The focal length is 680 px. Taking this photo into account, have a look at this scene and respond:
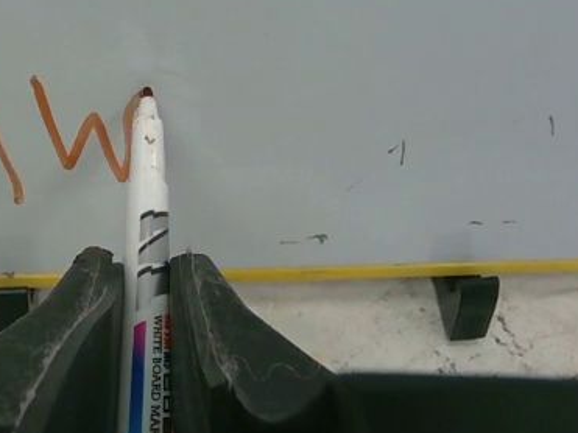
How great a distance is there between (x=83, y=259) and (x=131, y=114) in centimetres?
6.4

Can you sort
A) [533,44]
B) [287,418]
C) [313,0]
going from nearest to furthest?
1. [287,418]
2. [313,0]
3. [533,44]

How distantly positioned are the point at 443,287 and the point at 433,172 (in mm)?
62

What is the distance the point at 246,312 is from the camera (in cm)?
10.4

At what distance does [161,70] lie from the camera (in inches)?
6.83

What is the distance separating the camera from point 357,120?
0.644 feet

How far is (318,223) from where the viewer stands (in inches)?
8.73

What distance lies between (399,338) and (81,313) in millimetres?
182

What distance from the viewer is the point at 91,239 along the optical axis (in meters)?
0.21

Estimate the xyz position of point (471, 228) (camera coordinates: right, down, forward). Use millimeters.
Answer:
(58, 3, 237)

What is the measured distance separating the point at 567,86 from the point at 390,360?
0.368 ft

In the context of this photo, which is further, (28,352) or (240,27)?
(240,27)

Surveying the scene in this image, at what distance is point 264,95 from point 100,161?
0.05 meters

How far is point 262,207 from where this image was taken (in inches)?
8.40

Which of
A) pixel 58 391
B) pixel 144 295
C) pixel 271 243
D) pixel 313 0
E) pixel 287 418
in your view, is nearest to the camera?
pixel 287 418

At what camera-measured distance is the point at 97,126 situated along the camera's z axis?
0.18 meters

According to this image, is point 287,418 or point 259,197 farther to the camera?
point 259,197

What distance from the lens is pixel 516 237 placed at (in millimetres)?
244

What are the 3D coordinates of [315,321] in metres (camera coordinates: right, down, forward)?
(0.008, 0.038, 0.257)

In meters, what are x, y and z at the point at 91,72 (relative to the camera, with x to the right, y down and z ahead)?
(-0.052, -0.038, 0.169)

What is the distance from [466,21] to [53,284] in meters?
0.14

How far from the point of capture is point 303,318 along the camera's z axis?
0.842 feet
